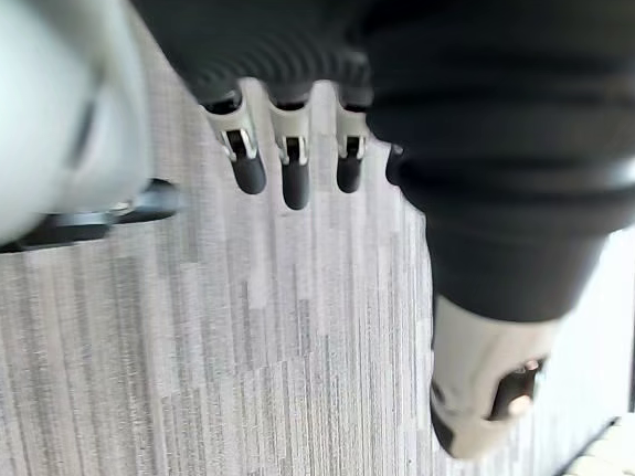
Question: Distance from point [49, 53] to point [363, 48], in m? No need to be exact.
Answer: About 0.13 m.

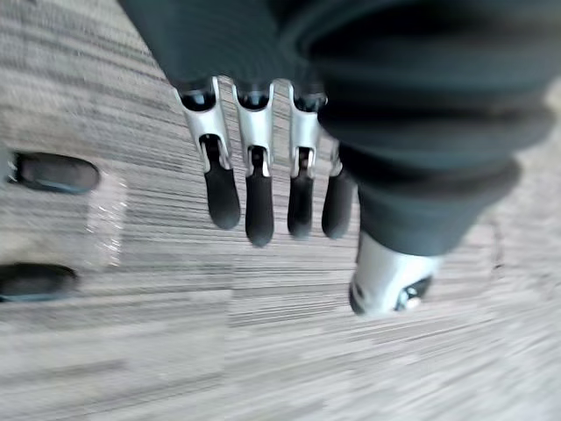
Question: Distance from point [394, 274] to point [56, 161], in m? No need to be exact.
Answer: About 0.62 m.

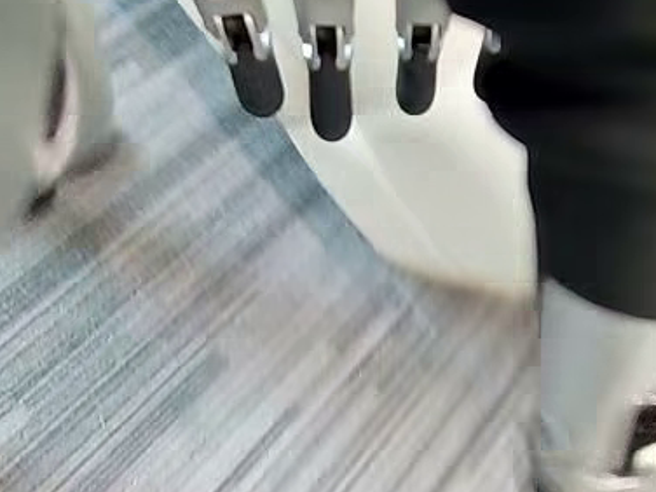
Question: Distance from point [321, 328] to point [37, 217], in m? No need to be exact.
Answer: About 0.35 m.

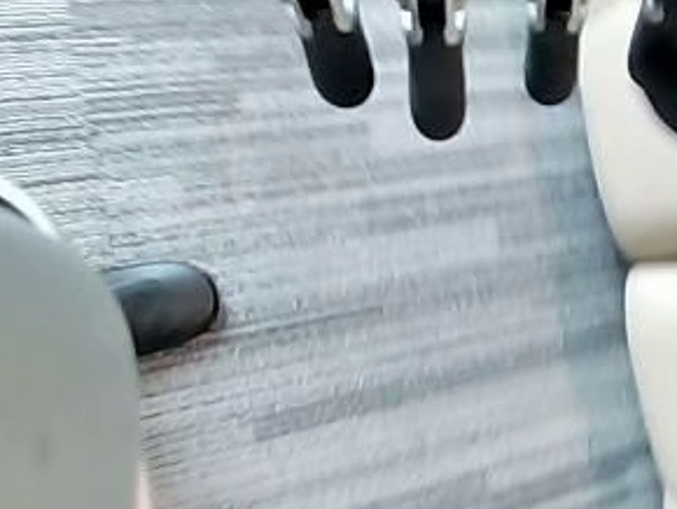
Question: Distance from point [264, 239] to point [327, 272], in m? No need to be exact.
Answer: About 0.06 m.

